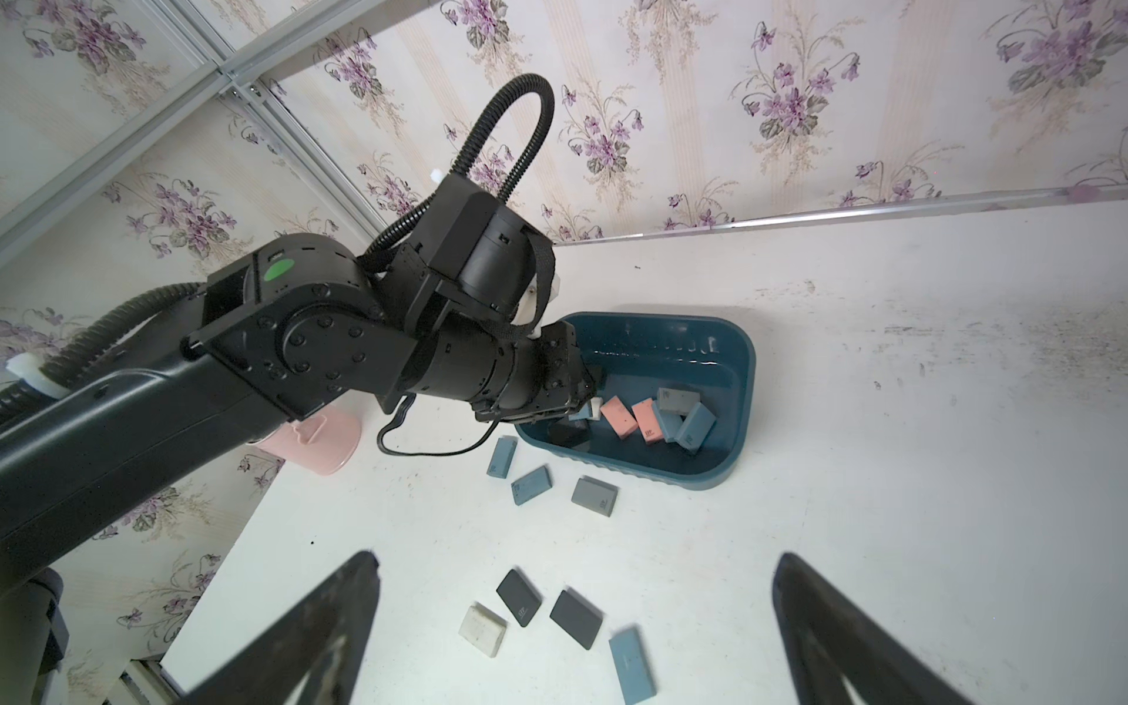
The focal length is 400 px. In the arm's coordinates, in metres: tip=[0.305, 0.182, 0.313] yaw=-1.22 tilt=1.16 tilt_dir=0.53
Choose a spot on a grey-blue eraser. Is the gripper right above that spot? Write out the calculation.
Grey-blue eraser: at (632, 669)
Where the gripper would land: (713, 649)
Offset right in the image ≈ -0.066 m
Offset up in the image ≈ -0.012 m
Image right, in the arm's axes = (cos(yaw), sin(yaw)) = (cos(-1.22), sin(-1.22)) = (0.344, -0.939)
Image up, in the arm's axes = (-sin(yaw), cos(yaw)) = (0.939, 0.344)
Move = offset right · image right + offset up · image up = -0.066 · (0.344, -0.939) + (-0.012) · (0.939, 0.344) = (-0.034, 0.058) m
Goal = tip + move = (0.305, 0.182) + (-0.034, 0.058) = (0.271, 0.240) m
Length of the move = √((-0.034)² + 0.058²) = 0.067 m
Lined up (within 0.02 m)? 0.067 ≥ 0.02, so no
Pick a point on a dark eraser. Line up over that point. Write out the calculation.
Dark eraser: at (514, 591)
Where the gripper would land: (713, 649)
Offset right in the image ≈ -0.181 m
Offset up in the image ≈ 0.046 m
Image right, in the arm's axes = (cos(yaw), sin(yaw)) = (cos(-1.22), sin(-1.22)) = (0.344, -0.939)
Image up, in the arm's axes = (-sin(yaw), cos(yaw)) = (0.939, 0.344)
Move = offset right · image right + offset up · image up = -0.181 · (0.344, -0.939) + 0.046 · (0.939, 0.344) = (-0.019, 0.186) m
Goal = tip + move = (0.305, 0.182) + (-0.019, 0.186) = (0.286, 0.368) m
Length of the move = √((-0.019)² + 0.186²) = 0.187 m
Lined up before moving (within 0.02 m)? 0.187 ≥ 0.02, so no
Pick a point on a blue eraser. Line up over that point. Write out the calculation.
Blue eraser: at (507, 444)
Where the gripper would land: (713, 649)
Offset right in the image ≈ -0.206 m
Offset up in the image ≈ 0.197 m
Image right, in the arm's axes = (cos(yaw), sin(yaw)) = (cos(-1.22), sin(-1.22)) = (0.344, -0.939)
Image up, in the arm's axes = (-sin(yaw), cos(yaw)) = (0.939, 0.344)
Move = offset right · image right + offset up · image up = -0.206 · (0.344, -0.939) + 0.197 · (0.939, 0.344) = (0.114, 0.261) m
Goal = tip + move = (0.305, 0.182) + (0.114, 0.261) = (0.419, 0.443) m
Length of the move = √(0.114² + 0.261²) = 0.285 m
Lined up before moving (within 0.02 m)? 0.285 ≥ 0.02, so no
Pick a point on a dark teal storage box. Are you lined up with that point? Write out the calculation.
Dark teal storage box: at (695, 353)
Where the gripper would land: (713, 649)
Offset right in the image ≈ 0.036 m, after correcting for the viewing angle (in raw pixels, the point is left of the landing spot)
Offset up in the image ≈ 0.257 m
Image right, in the arm's axes = (cos(yaw), sin(yaw)) = (cos(-1.22), sin(-1.22)) = (0.344, -0.939)
Image up, in the arm's axes = (-sin(yaw), cos(yaw)) = (0.939, 0.344)
Move = offset right · image right + offset up · image up = 0.036 · (0.344, -0.939) + 0.257 · (0.939, 0.344) = (0.254, 0.055) m
Goal = tip + move = (0.305, 0.182) + (0.254, 0.055) = (0.559, 0.237) m
Length of the move = √(0.254² + 0.055²) = 0.260 m
Lined up (within 0.02 m)? 0.260 ≥ 0.02, so no
